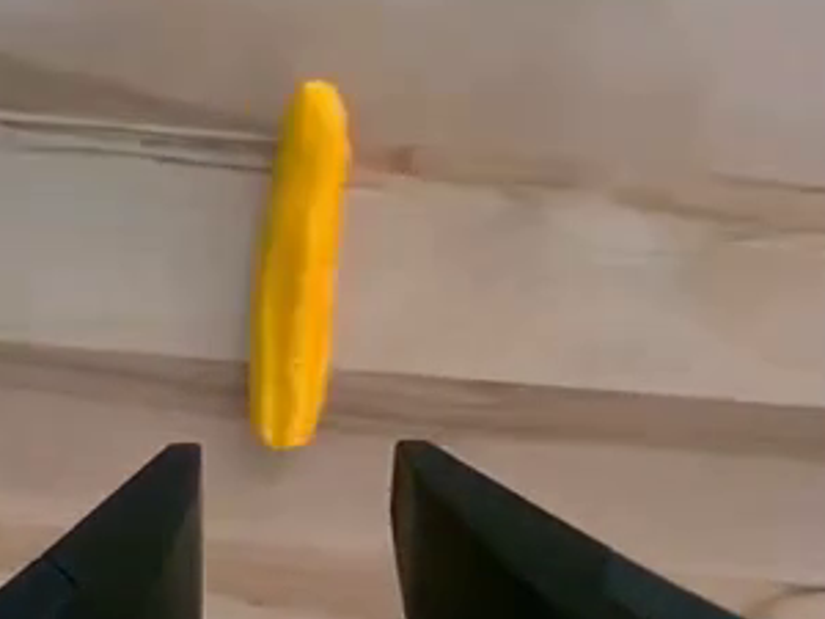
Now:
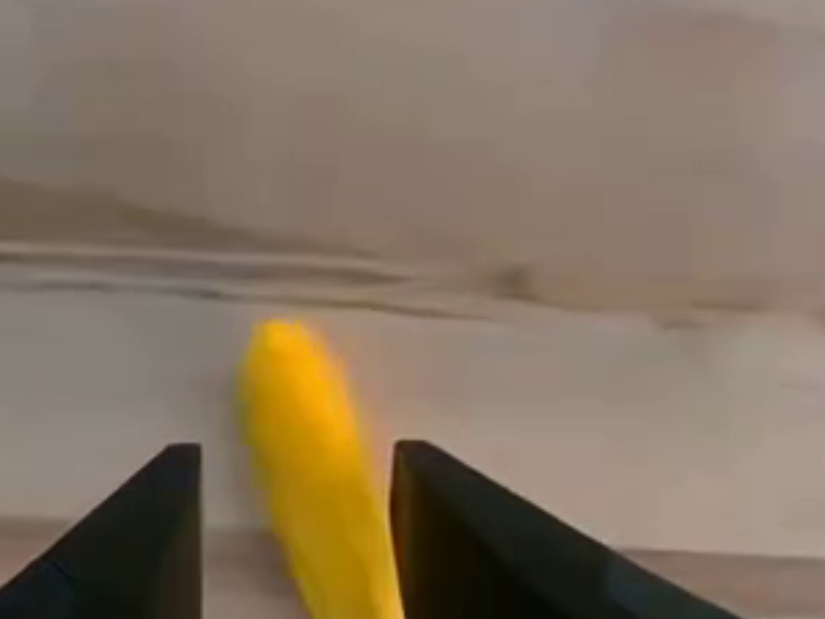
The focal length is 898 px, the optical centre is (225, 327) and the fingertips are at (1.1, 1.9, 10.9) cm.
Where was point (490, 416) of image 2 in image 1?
[385, 266]
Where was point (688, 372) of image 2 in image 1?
[527, 237]
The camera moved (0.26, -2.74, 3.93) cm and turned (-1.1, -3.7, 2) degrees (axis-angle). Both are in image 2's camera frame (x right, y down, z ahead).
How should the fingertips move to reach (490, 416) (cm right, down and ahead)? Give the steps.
In image 1: (385, 266)
Lens distortion: small
With the camera's turn undone = (385, 266) rotated by (1.1, 3.7, -2) degrees = (443, 241)
Disparity in y = 241 - 416 = -175 px
Pixels from centre = 241 - 327 = -86 px
Depth = (focal length * move down - pixels from centre * move ahead) / disparity = (898 * (-2.74) - (-86) * 3.93) / (-175) = (-2460.52 - (-337.98)) / (-175) = -2122.54 / (-175) = 12.1 cm
Right of the camera = (x - centre x) * depth / focal length = (490 - 225) * 12.1 / 898 = 3.6 cm
Down from the camera = (y - centre y) * depth / focal length = (416 - 327) * 12.1 / 898 = 1.2 cm
Offset = (right, down, depth) - fingertips = (3.6, 1.2, 12.1) - (1.1, 1.9, 10.9) = (2.5, -0.7, 1.2) cm
If I closed now, would that point be between the fingertips? maybe
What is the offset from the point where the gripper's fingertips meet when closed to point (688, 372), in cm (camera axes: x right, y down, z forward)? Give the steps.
In image 1: (527, 237)
Lens distortion: small
With the camera's turn undone = (527, 237) rotated by (1.1, 3.7, -2) degrees = (590, 205)
Disparity in y = 205 - 372 = -167 px
Pixels from centre = 205 - 327 = -122 px
Depth = (focal length * move down - pixels from centre * move ahead) / disparity = (898 * (-2.74) - (-122) * 3.93) / (-167) = (-2460.52 - (-479.46)) / (-167) = -1981.06 / (-167) = 11.9 cm
Right of the camera = (x - centre x) * depth / focal length = (688 - 225) * 11.9 / 898 = 6.1 cm
Down from the camera = (y - centre y) * depth / focal length = (372 - 327) * 11.9 / 898 = 0.6 cm
Offset = (right, down, depth) - fingertips = (6.1, 0.6, 11.9) - (1.1, 1.9, 10.9) = (5.0, -1.3, 1.0) cm
If I closed now, would that point be between the fingertips? no
